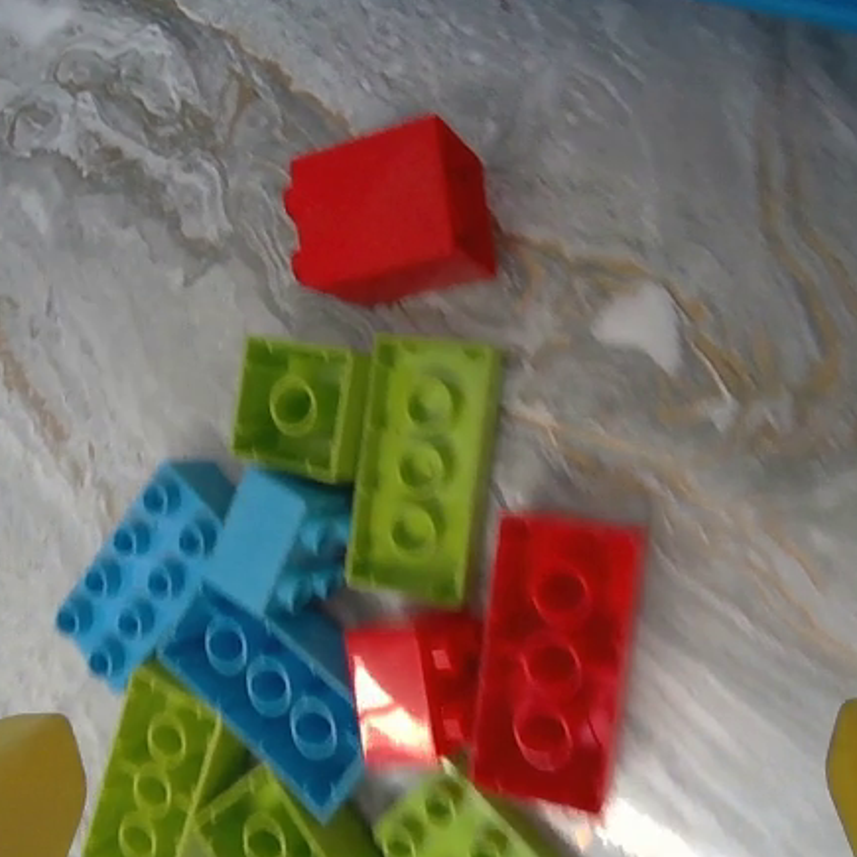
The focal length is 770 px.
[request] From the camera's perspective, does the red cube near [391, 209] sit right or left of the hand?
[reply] Left.
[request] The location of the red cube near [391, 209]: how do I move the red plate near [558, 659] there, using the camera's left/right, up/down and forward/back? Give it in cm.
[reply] 3.7cm to the left, 10.1cm up, 0.0cm forward.
